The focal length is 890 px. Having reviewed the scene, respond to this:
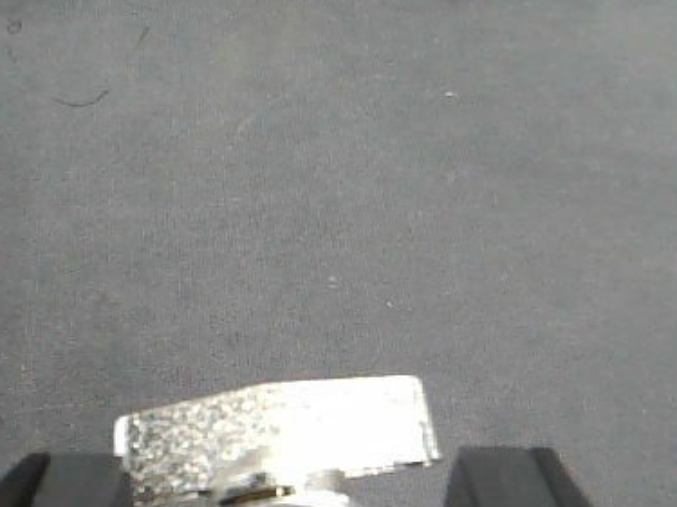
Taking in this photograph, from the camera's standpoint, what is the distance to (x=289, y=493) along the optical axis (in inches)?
4.71

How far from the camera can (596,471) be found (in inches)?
19.49

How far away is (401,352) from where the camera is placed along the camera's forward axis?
20.86 inches

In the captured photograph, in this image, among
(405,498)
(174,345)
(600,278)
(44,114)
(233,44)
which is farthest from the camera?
(233,44)

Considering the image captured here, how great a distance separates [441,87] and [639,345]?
23.3cm

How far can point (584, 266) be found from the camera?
57.2 centimetres

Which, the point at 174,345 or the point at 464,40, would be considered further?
the point at 464,40

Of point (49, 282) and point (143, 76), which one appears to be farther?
point (143, 76)

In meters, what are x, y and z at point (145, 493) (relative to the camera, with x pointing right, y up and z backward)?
(-0.027, -0.034, -0.125)

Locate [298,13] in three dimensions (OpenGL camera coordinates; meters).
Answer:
(-0.031, 0.187, -0.694)

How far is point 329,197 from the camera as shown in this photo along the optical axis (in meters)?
0.593

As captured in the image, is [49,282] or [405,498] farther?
[49,282]

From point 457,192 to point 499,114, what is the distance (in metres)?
0.080

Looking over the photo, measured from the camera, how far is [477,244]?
578 mm

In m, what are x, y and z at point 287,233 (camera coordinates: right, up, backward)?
(-0.033, 0.013, -0.575)

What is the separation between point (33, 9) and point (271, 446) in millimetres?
641

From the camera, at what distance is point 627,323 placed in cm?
55.0

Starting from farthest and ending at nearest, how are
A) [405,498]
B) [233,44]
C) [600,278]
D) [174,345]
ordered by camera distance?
[233,44], [600,278], [174,345], [405,498]

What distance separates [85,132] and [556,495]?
1.846ft

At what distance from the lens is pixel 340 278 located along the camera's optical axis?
1.827 feet

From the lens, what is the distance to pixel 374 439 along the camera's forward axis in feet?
0.445

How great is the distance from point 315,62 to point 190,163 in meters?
0.131

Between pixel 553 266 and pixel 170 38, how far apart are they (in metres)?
0.329
